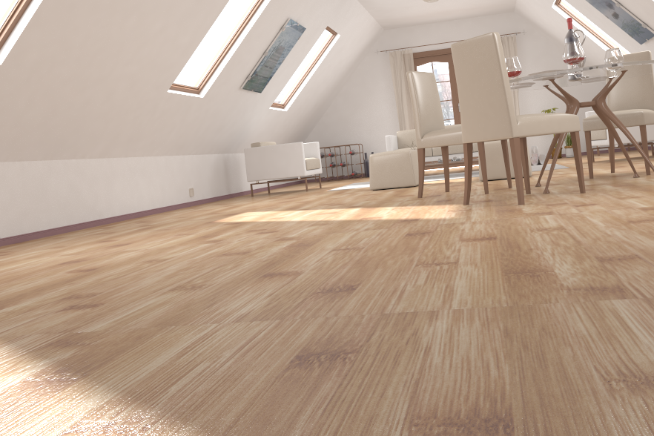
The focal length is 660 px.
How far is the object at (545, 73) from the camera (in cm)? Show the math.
Endpoints: (528, 74), (564, 73)
Real size: about 23.8 cm
Size in pixels = sqrt((564 - 528)^2 + (74 - 73)^2) = 36 px
Depth = focal length * real size / size in pixels = 660 * 23.8 / 36 = 436.3 cm
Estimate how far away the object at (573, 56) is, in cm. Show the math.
Endpoints: (573, 41), (573, 68)
Real size: about 17.2 cm
Size in pixels = 68 - 41 = 27 px
Depth = focal length * real size / size in pixels = 660 * 17.2 / 27 = 420.4 cm
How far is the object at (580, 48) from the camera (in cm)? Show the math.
Endpoints: (580, 30), (576, 67)
Real size: about 26.6 cm
Size in pixels = sqrt((580 - 576)^2 + (67 - 30)^2) = 37 px
Depth = focal length * real size / size in pixels = 660 * 26.6 / 37 = 474.5 cm
